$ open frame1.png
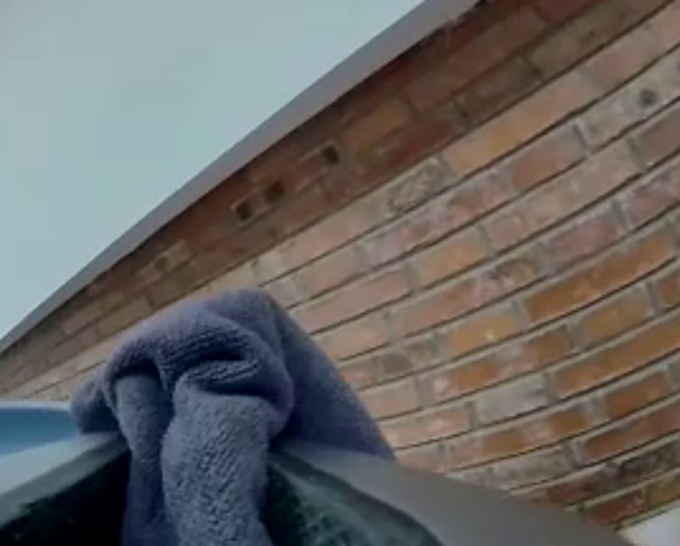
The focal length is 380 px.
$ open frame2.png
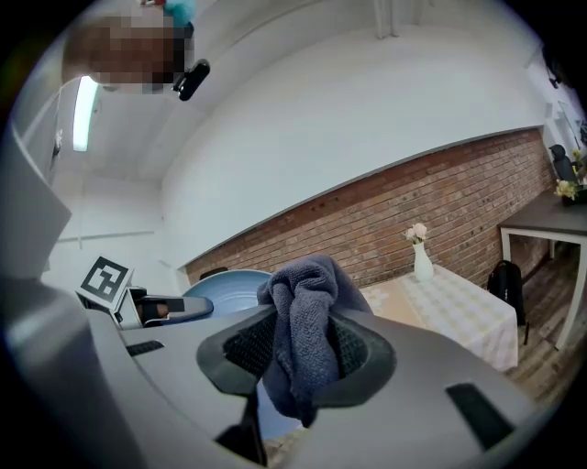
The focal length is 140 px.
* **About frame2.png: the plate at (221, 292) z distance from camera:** 20.7 cm
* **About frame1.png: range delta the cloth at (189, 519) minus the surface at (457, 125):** -52.6 cm
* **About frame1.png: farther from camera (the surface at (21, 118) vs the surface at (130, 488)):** The surface at (21, 118)
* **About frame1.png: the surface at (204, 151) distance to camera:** 58.0 cm
